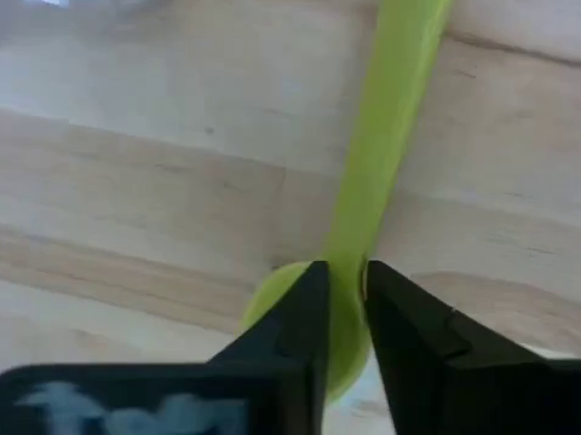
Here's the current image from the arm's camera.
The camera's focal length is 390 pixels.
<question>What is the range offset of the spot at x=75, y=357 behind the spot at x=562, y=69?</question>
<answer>3.6 inches</answer>
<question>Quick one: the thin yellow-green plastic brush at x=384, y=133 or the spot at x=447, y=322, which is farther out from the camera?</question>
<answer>the thin yellow-green plastic brush at x=384, y=133</answer>
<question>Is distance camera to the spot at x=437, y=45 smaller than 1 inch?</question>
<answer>no</answer>
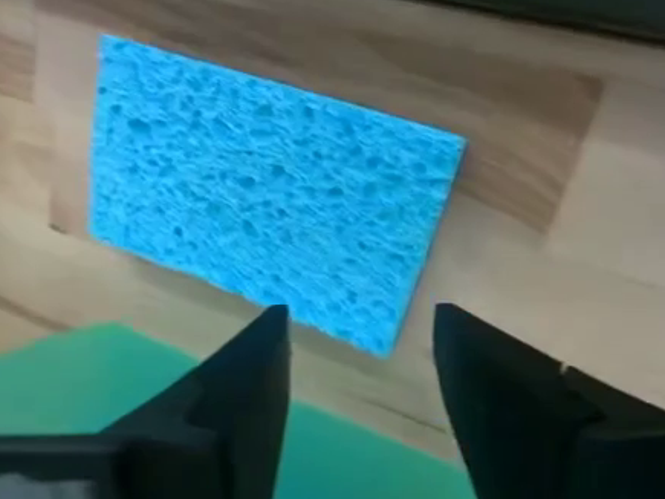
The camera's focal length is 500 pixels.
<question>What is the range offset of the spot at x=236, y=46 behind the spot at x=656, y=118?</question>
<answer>1.1 inches</answer>
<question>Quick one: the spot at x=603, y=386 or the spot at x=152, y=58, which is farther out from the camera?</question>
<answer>the spot at x=152, y=58</answer>
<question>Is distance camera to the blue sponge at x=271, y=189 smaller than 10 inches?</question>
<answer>yes</answer>
